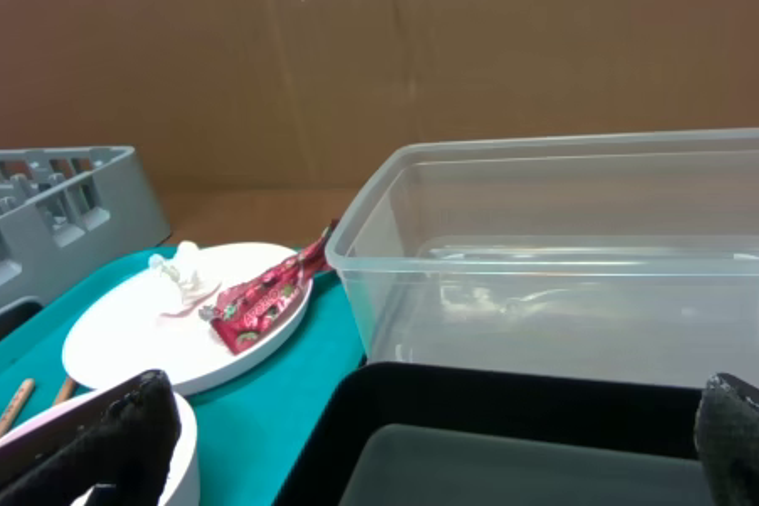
the way the red snack wrapper near 258,303 has to move sideways to be horizontally centred in the shot: right.
To line up with the gripper, the plate near 127,340 must be moved to the right in this image.
